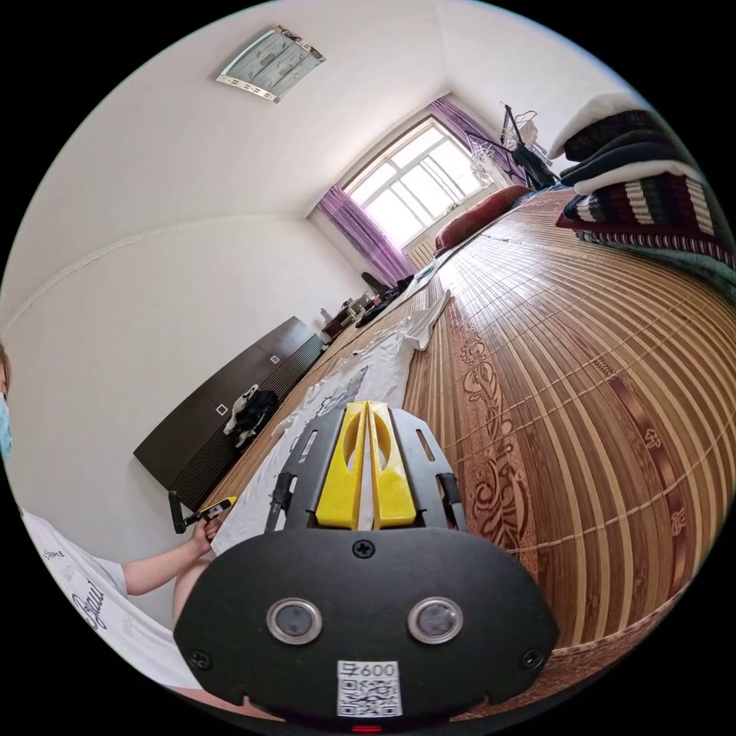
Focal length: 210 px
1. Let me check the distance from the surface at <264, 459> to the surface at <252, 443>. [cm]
About 59 cm apart.
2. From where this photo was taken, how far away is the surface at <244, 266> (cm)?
Depth: 242 cm.
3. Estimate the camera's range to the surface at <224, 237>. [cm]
Approximately 229 cm.
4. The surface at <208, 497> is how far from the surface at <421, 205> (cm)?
Roughly 520 cm.
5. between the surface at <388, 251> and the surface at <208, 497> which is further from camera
It would be the surface at <388, 251>.
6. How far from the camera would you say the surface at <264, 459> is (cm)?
Somewhere near 70 cm.
